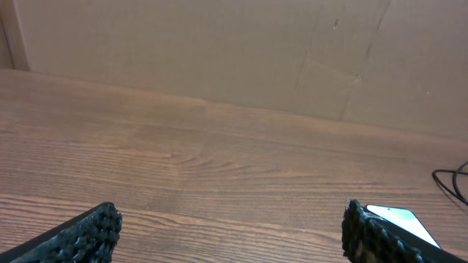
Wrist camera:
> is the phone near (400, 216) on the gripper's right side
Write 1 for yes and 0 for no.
1
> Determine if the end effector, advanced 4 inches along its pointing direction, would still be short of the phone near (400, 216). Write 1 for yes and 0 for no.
1
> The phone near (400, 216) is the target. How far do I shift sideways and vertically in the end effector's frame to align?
right 9.6 inches, then down 7.5 inches
